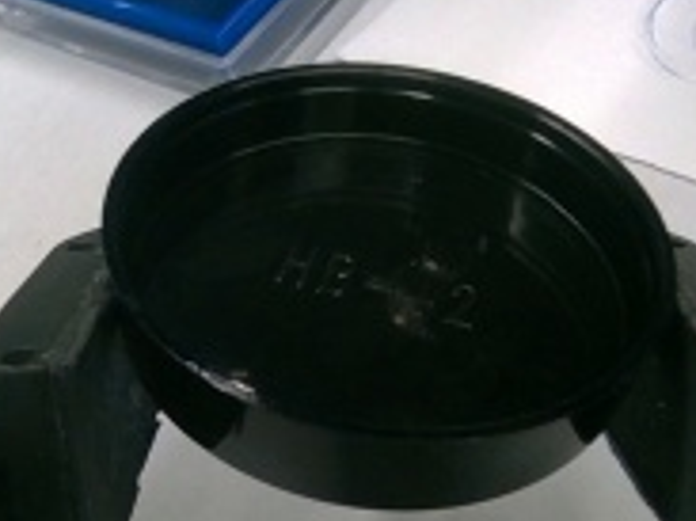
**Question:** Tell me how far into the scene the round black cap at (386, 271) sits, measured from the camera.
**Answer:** 8.9 cm

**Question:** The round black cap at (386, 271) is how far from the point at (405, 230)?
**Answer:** 0.6 cm

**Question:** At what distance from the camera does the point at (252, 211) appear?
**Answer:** 9.3 cm

